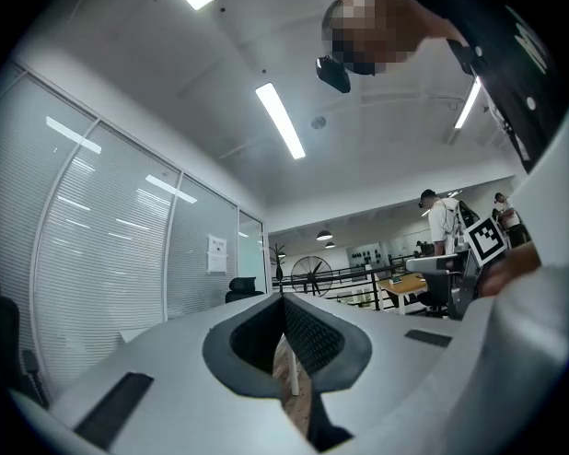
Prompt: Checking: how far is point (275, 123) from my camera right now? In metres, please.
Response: 1.432 metres

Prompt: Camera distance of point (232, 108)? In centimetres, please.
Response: 169.9 centimetres

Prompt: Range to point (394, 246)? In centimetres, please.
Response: 531.2 centimetres

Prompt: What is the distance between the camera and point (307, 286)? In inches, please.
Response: 105.0 inches

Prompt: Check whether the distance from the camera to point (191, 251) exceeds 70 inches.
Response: nope

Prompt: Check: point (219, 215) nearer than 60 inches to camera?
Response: nope

